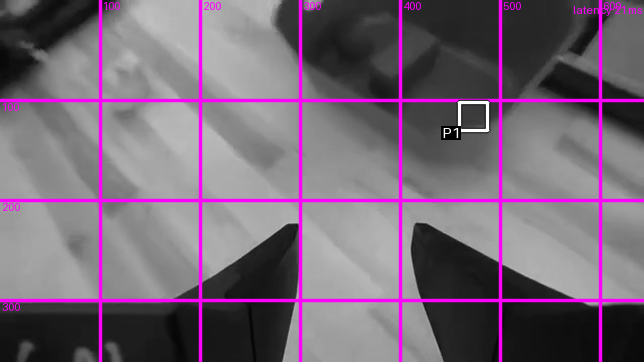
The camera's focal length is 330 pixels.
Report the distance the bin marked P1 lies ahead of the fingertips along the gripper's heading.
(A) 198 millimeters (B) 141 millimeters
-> A
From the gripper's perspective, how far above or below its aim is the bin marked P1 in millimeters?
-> 9 millimeters up
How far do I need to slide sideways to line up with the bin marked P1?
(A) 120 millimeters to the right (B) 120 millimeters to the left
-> A
